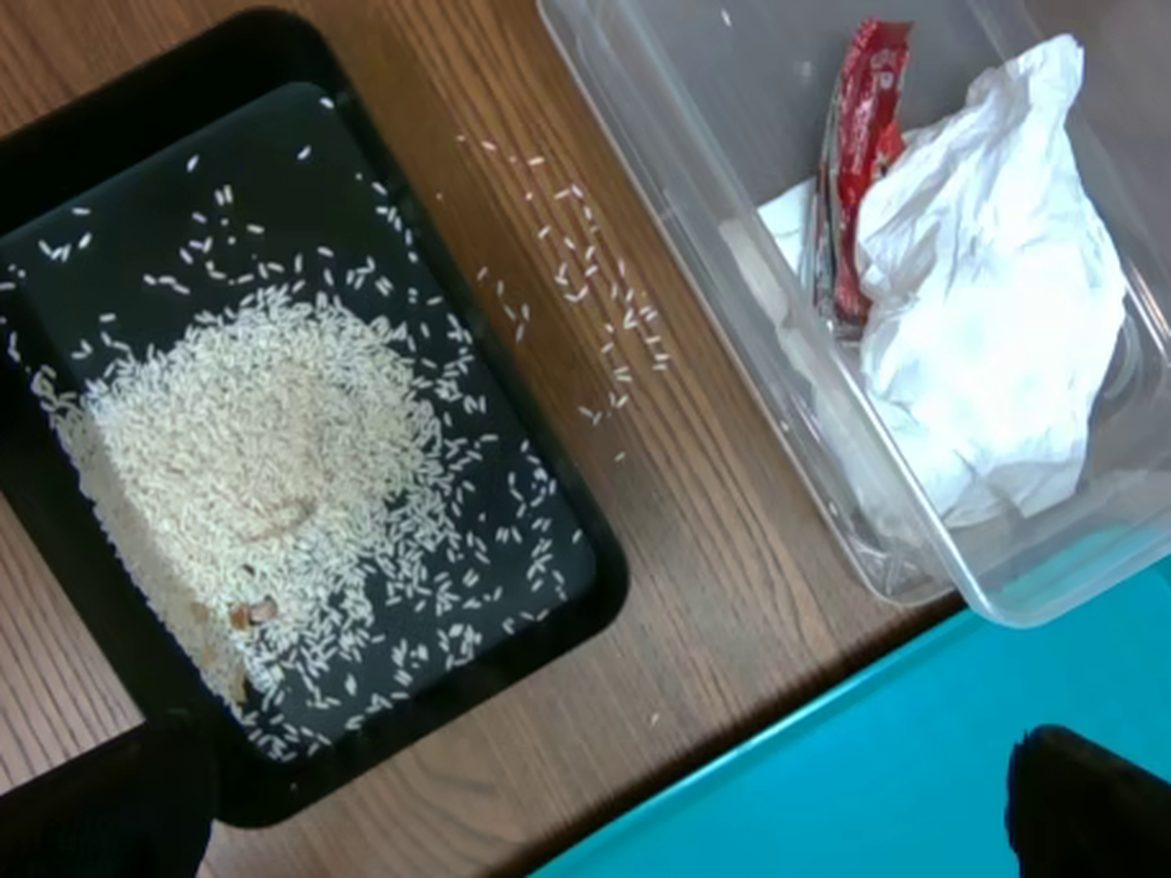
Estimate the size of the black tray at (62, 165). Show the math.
Actual span ~ 28.8 cm
Opposite edges: (65, 108), (435, 727)
Apparent span = sqrt((435 - 65)**2 + (727 - 108)**2) = 721 px
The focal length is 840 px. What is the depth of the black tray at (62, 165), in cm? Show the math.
Distance = focal length * actual span / apparent span = 840 * 28.8 / 721 = 33.6 cm
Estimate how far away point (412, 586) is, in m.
0.351
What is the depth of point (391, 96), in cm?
35.0
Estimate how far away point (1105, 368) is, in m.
0.346
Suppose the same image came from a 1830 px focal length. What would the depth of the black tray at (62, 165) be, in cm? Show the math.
Distance = focal length * actual span / apparent span = 1830 * 28.8 / 721 = 73.1 cm
